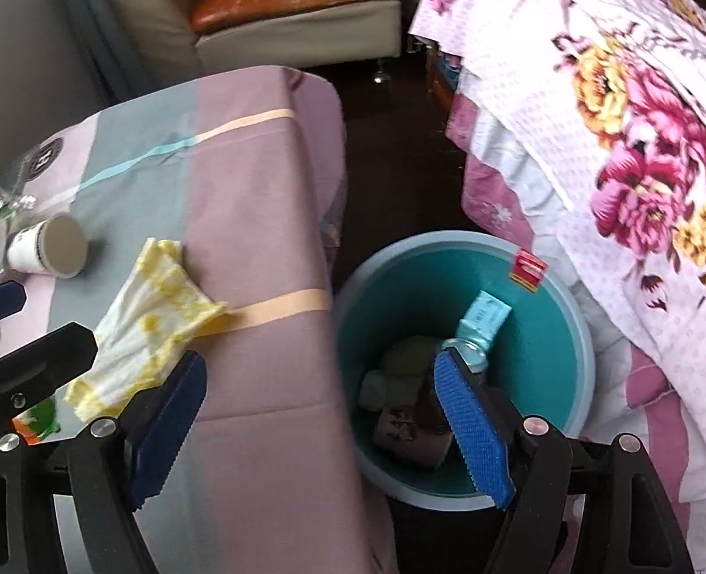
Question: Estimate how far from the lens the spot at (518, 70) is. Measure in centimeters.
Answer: Approximately 35.9 centimeters.

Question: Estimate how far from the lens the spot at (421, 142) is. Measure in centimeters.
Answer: Approximately 103.8 centimeters.

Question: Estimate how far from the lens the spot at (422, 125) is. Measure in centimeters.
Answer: Approximately 107.1 centimeters.

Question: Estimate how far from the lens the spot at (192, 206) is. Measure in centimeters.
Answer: Approximately 27.5 centimeters.

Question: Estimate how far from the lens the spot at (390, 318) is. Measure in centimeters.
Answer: Approximately 38.0 centimeters.

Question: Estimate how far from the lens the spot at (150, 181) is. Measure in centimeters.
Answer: Approximately 29.4 centimeters.

